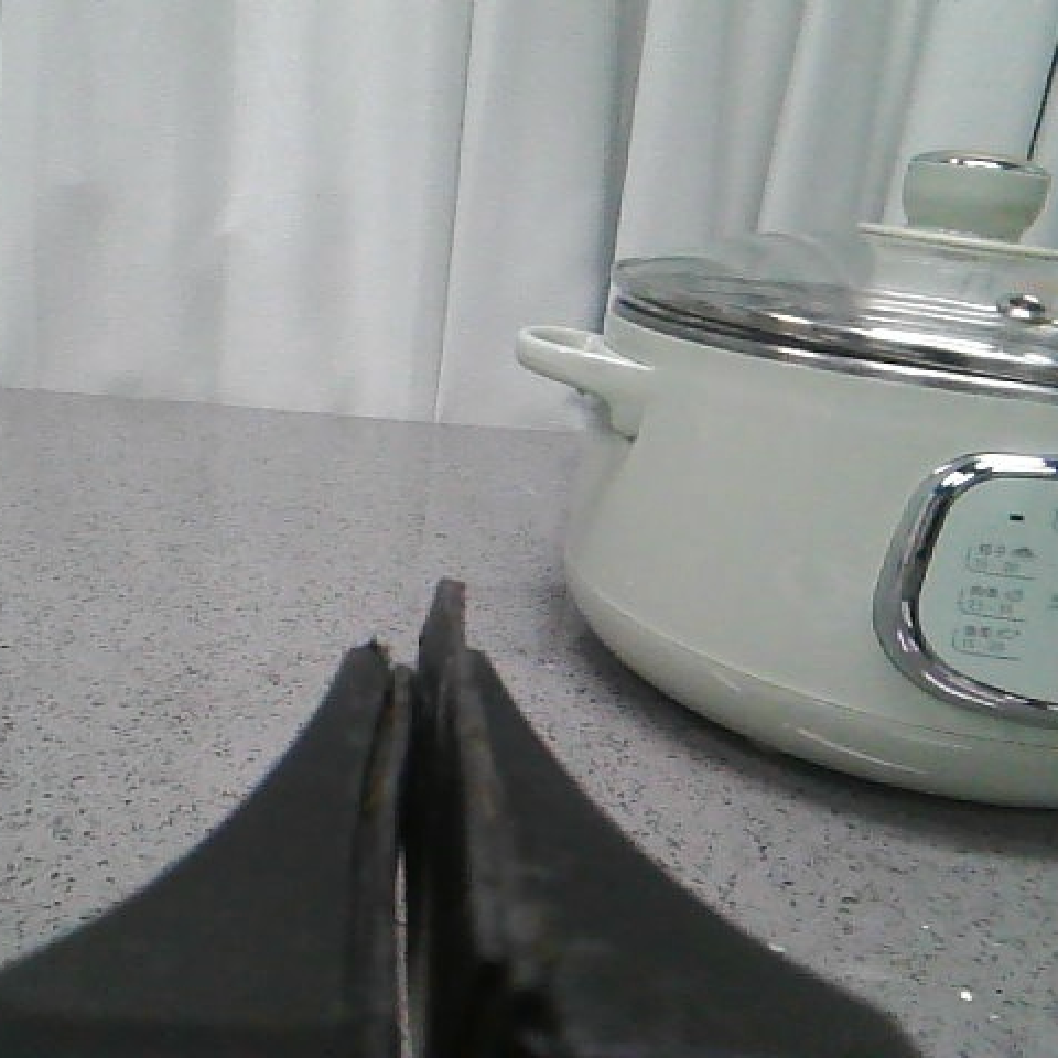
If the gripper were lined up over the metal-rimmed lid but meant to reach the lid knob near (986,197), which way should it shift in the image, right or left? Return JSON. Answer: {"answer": "right"}
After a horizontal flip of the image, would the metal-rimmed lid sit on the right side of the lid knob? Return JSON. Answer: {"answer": "yes"}
